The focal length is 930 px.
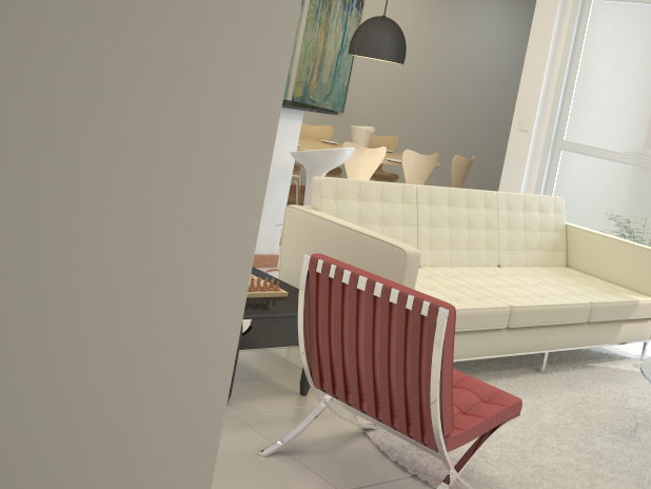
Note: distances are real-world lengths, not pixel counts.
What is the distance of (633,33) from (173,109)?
23.0 feet

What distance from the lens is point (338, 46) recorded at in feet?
35.6

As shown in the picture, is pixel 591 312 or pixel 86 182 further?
pixel 591 312

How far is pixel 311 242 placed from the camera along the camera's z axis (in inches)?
200

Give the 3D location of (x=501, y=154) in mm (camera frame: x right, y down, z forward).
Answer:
(2542, -1295, 13379)

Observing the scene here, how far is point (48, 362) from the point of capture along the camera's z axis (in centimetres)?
184

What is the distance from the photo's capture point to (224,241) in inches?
80.1

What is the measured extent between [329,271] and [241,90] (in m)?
1.68

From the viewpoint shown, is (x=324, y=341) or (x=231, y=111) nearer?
(x=231, y=111)

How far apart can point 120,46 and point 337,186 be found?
3.55 m

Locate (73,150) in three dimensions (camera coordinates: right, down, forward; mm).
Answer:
(-475, -177, 1746)

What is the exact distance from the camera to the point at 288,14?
198 centimetres

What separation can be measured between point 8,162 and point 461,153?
11.5 meters

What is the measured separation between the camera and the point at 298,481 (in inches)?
142

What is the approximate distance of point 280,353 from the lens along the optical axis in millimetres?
5048

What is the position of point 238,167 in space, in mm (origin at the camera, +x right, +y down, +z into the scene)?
(-187, -167, 2004)

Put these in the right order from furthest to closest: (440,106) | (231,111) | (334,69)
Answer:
(440,106)
(334,69)
(231,111)

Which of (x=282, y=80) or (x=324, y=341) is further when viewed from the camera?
(x=324, y=341)

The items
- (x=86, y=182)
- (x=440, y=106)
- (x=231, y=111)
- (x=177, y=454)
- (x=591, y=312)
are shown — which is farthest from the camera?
(x=440, y=106)

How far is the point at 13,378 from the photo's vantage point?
5.91 feet

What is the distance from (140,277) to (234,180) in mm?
285

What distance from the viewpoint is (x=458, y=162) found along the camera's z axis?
375 inches

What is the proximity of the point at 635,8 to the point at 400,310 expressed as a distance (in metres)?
5.71
